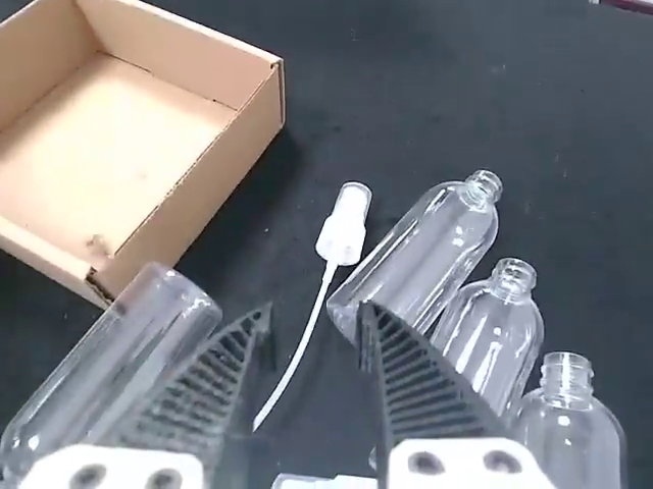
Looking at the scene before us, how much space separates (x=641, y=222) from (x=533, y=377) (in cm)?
11.3

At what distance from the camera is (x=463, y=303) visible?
195mm

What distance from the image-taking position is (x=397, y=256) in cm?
20.5

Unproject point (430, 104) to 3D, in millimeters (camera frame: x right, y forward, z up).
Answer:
(68, 285, 84)

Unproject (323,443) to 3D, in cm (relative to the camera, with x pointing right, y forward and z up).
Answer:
(0.2, 19.5, -8.6)

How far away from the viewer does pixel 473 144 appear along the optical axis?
0.27 metres

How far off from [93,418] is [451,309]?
14.6 centimetres

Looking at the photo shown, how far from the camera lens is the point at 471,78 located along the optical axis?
0.972 feet

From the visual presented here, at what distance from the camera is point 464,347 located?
0.605 ft

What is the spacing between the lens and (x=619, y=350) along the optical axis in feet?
0.70

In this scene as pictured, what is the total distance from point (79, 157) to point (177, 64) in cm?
7.9

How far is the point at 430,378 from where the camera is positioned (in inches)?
3.96

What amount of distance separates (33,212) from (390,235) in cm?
18.8

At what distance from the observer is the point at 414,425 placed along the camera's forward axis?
0.09 m

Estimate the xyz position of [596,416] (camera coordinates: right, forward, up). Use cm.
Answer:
(10.2, 17.1, -6.5)

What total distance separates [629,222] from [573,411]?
124 mm

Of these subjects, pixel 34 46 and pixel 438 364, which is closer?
pixel 438 364

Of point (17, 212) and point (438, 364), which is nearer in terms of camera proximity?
point (438, 364)

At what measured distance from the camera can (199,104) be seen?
0.29 meters

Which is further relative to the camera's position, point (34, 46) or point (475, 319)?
point (34, 46)

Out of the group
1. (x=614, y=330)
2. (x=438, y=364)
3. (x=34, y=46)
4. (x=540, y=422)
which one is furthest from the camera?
(x=34, y=46)

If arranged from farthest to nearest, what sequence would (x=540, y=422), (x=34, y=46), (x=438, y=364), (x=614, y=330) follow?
(x=34, y=46)
(x=614, y=330)
(x=540, y=422)
(x=438, y=364)

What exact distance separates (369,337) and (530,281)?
0.382 feet
